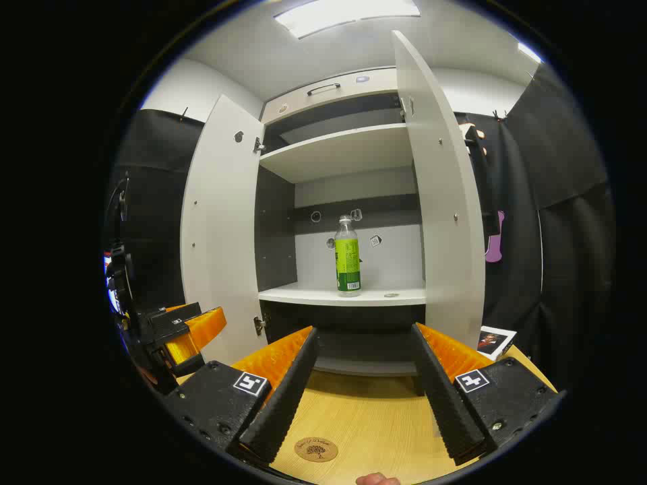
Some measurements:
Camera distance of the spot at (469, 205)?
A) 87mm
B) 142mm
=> B
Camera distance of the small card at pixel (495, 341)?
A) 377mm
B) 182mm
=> A
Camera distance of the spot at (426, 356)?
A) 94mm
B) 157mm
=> A
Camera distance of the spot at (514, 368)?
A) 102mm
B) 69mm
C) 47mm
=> C
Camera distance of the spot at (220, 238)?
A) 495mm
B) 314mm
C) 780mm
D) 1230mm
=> A
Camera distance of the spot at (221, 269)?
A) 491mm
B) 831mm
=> A
